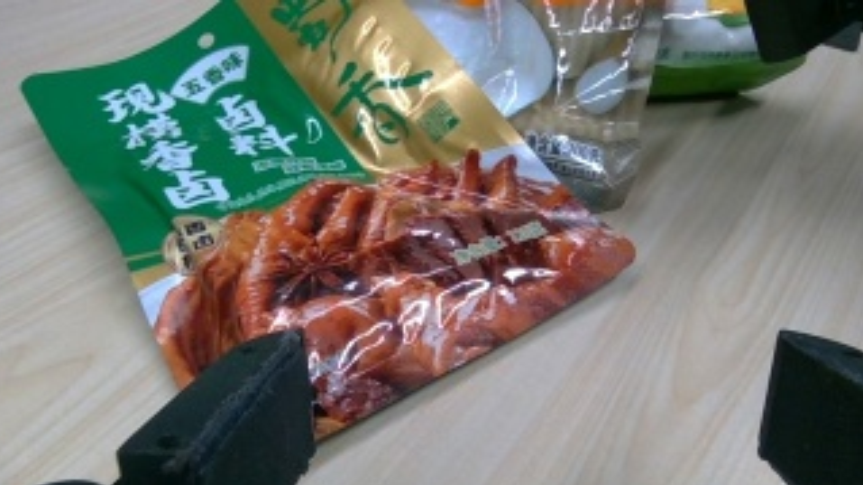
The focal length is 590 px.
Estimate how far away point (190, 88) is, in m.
0.270
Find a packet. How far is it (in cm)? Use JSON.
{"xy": [328, 201], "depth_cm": 22.6}
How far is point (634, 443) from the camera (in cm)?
18.1
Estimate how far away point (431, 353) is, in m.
0.191
